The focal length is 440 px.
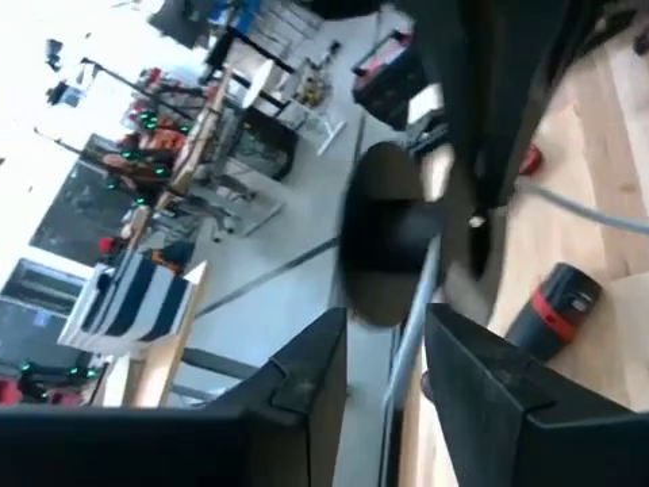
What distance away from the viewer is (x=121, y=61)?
4792 mm

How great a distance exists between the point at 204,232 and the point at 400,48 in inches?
142.75

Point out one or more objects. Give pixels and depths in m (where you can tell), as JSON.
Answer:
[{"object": "black disc", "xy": [384, 250], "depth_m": 0.150}, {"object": "white cable", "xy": [403, 355]}]

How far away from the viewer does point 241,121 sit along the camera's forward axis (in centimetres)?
419.9

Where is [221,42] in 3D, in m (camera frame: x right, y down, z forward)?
(-1.049, -2.045, 4.520)

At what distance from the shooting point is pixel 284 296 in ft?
10.390

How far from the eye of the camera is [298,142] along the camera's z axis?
14.764 feet

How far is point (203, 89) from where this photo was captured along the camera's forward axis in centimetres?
464.8

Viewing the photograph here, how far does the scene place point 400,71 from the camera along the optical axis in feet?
7.276

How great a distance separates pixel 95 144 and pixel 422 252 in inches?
211.43

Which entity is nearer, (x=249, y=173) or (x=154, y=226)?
(x=249, y=173)

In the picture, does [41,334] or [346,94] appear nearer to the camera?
[346,94]

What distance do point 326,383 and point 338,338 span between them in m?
0.016

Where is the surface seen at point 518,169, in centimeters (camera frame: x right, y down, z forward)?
(6.3, -2.4, 13.8)

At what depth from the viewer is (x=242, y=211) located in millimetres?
4564

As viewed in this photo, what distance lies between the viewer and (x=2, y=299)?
14.817ft

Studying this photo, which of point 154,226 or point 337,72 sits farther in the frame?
point 154,226

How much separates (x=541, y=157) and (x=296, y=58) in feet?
16.835
